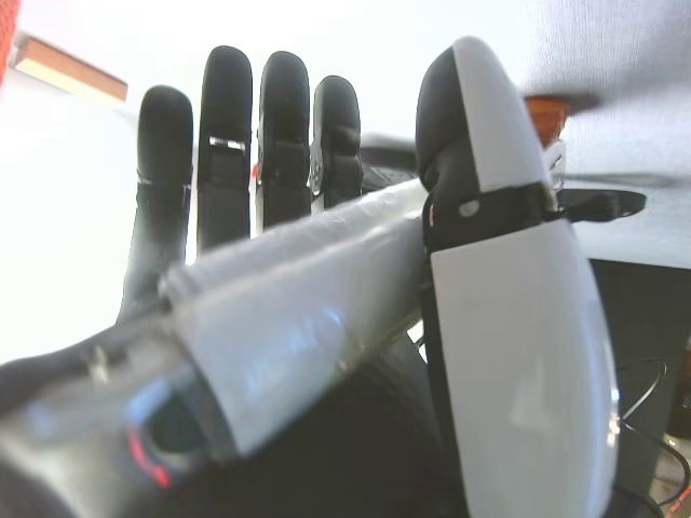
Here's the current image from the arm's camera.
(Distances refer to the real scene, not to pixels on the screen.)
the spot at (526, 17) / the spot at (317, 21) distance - 89 millimetres.
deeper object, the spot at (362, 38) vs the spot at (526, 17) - The spot at (362, 38).
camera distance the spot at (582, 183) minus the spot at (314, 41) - 105 millimetres.
